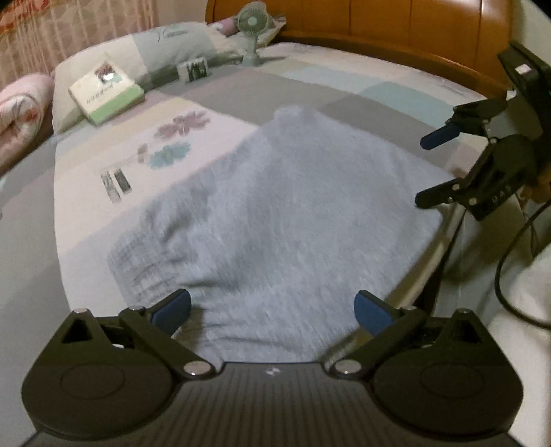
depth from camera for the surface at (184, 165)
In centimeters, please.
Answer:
33 cm
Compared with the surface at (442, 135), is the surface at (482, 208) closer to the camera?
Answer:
yes
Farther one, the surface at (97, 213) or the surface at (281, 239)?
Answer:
the surface at (97, 213)
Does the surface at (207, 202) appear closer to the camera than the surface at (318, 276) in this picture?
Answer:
no
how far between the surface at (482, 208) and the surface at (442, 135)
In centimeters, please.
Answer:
12 cm
